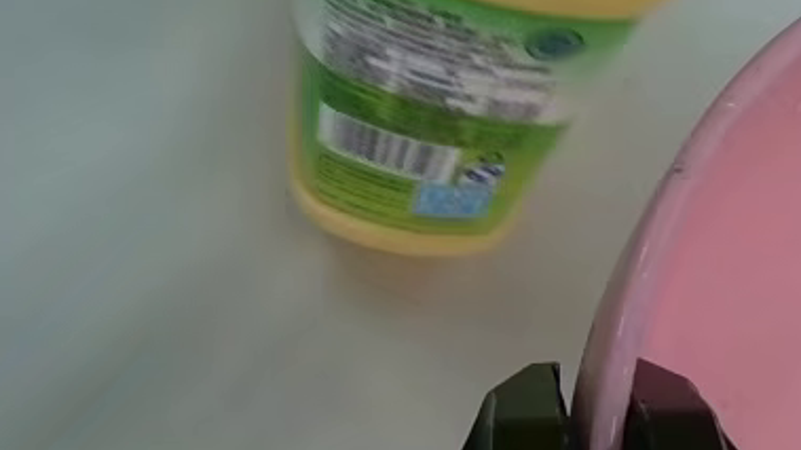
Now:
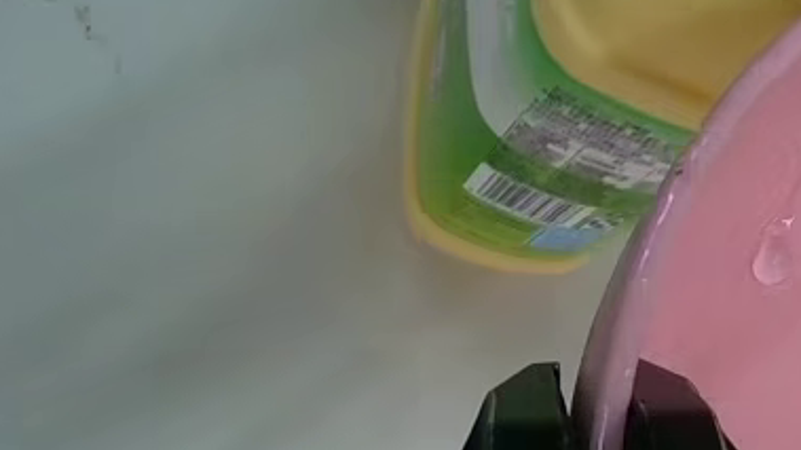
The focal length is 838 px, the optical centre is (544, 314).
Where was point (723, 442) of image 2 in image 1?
on the gripper
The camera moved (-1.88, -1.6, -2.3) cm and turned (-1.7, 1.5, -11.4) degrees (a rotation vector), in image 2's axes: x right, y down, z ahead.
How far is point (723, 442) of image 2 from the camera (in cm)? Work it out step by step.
Same point in image 1: it moves with the camera, so can't triangulate
Depth ≈ 7.5 cm
